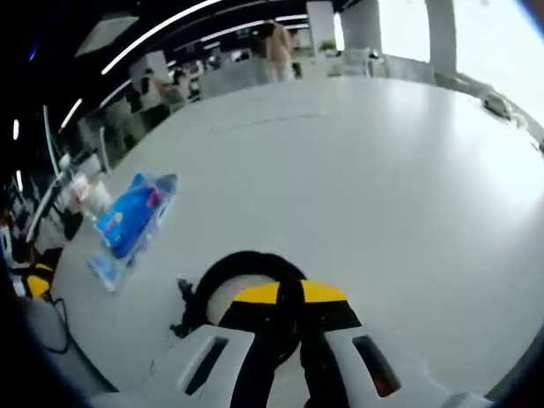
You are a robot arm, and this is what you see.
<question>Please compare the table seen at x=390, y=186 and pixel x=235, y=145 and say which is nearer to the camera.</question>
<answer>table seen at x=390, y=186</answer>
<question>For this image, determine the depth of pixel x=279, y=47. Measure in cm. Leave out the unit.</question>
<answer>184.6</answer>
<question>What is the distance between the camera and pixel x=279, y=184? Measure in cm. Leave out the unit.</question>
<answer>24.6</answer>
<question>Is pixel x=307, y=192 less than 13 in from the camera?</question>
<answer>yes</answer>
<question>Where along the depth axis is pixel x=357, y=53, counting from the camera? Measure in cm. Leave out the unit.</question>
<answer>203.0</answer>
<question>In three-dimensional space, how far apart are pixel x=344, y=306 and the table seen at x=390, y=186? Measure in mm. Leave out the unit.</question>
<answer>185</answer>
